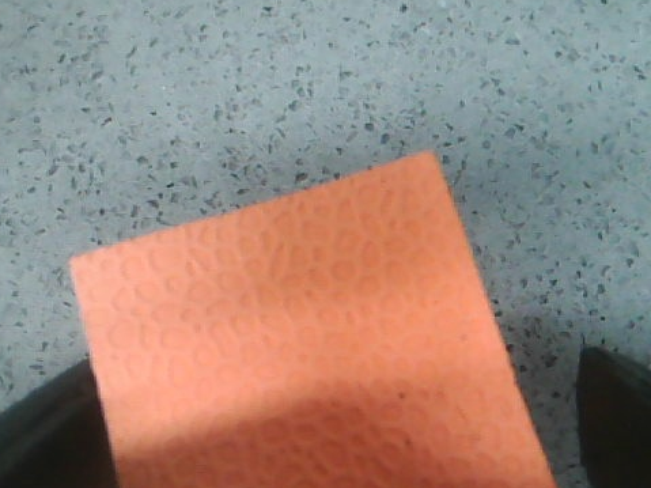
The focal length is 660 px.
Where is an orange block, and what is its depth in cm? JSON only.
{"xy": [322, 435], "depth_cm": 9.4}
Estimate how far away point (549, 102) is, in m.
0.18
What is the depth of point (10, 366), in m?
0.16
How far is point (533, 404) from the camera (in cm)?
15.6
